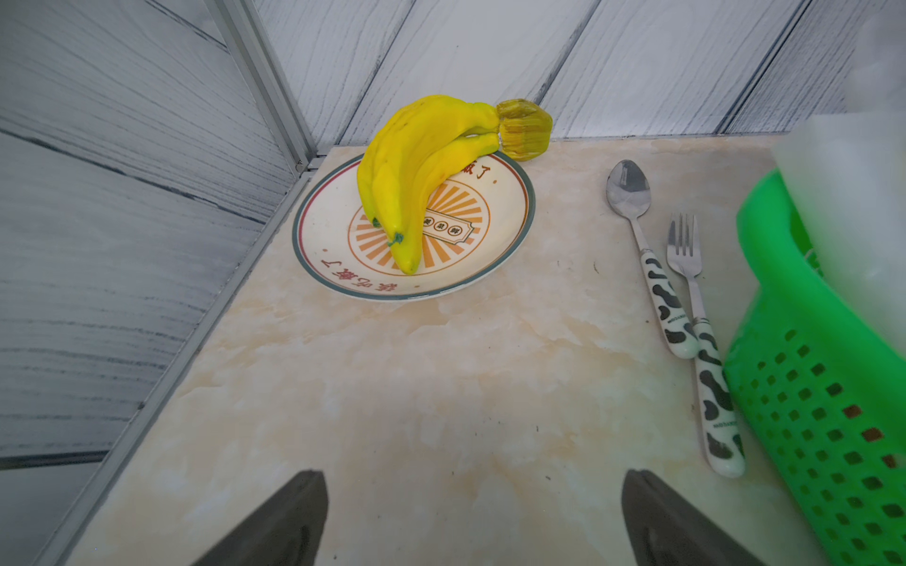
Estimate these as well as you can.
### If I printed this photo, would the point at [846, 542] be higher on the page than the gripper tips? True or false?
False

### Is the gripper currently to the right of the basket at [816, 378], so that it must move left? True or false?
False

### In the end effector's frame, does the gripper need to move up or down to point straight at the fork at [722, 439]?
down

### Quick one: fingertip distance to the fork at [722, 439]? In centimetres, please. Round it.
14

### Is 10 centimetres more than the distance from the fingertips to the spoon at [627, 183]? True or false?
False

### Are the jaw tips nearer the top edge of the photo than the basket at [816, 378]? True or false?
False

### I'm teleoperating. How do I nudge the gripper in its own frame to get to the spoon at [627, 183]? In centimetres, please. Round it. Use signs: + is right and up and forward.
[14, 5, 22]

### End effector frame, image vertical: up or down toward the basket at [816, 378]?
up

